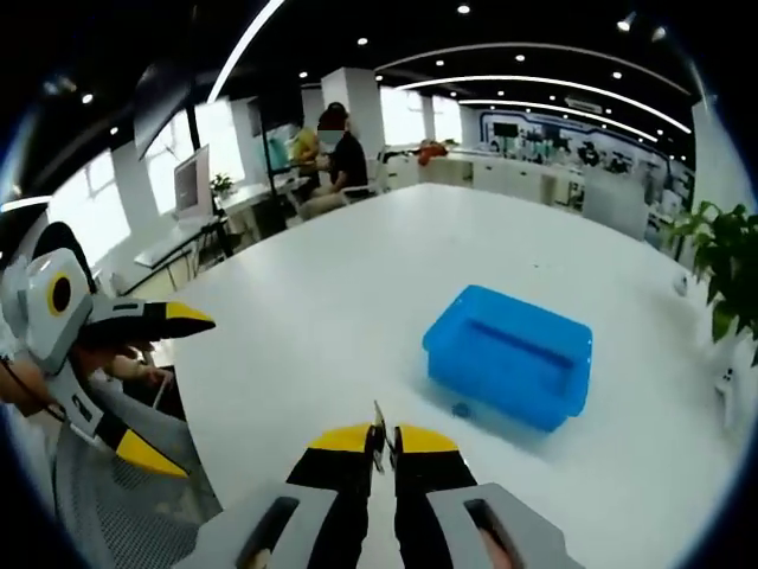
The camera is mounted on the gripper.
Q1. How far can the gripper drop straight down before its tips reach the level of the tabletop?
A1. 4.0 in

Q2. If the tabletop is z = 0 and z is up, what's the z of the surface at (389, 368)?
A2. 0.0 in

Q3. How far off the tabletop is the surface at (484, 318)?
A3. 0.7 in

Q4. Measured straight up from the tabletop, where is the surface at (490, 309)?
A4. 1.3 in

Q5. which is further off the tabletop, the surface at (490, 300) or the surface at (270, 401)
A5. the surface at (490, 300)

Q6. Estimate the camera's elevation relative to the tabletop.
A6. 8.9 in

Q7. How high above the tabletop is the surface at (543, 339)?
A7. 0.8 in

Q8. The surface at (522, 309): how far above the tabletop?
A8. 1.8 in

